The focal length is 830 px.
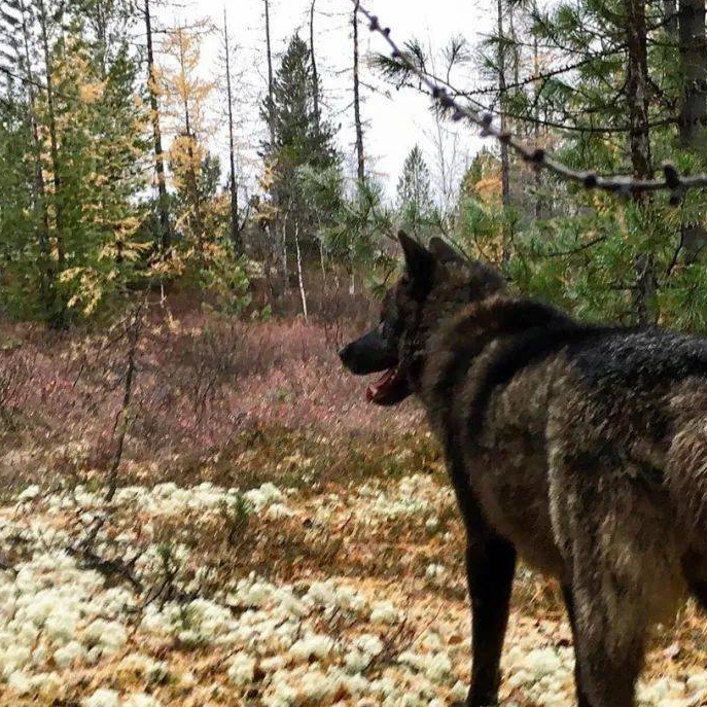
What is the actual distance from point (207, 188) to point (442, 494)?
2811cm

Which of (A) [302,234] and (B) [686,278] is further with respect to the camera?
(A) [302,234]

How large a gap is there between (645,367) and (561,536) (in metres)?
0.69

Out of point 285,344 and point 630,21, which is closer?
point 630,21

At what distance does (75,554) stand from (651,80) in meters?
6.42

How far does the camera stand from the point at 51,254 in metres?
21.5

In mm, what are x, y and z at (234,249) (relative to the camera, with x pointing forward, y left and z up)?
(30481, 4418, 3815)

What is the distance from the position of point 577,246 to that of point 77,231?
1716cm

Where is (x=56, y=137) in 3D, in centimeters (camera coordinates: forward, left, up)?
(2260, 819, 594)

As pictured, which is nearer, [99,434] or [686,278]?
[686,278]

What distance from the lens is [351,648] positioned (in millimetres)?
4654

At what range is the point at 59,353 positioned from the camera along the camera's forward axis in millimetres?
16295

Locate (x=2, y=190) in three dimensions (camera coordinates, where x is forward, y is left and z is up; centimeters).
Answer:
(2541, 1093, 506)

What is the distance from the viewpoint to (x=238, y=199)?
4106cm

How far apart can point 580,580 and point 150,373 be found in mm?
11757

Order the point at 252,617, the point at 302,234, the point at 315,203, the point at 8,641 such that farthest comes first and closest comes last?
1. the point at 302,234
2. the point at 315,203
3. the point at 252,617
4. the point at 8,641

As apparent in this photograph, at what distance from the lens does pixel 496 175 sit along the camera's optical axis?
4007cm

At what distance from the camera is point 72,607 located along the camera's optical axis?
481 cm

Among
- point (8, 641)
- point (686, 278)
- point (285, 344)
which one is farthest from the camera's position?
point (285, 344)

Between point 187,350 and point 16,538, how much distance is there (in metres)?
10.7

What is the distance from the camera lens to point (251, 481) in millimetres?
8503

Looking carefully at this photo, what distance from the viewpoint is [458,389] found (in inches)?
167

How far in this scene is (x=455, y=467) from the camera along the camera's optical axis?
4.15 meters
